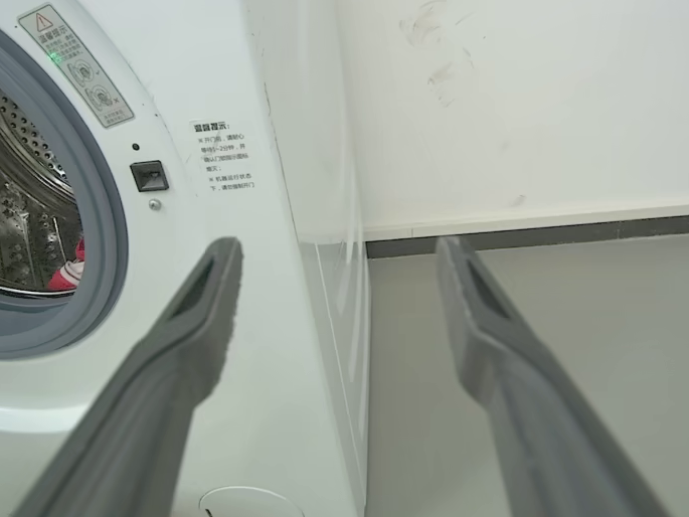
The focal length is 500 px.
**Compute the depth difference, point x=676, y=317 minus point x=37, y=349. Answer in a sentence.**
Point x=676, y=317 is farther by 14.3in.

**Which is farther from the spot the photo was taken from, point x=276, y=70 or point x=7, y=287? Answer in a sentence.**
I think point x=7, y=287.

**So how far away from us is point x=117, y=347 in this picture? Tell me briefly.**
About 17.4in from the camera.

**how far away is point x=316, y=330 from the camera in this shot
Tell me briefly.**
Estimated at 15.4in.

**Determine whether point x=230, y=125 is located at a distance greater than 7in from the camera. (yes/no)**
Yes.

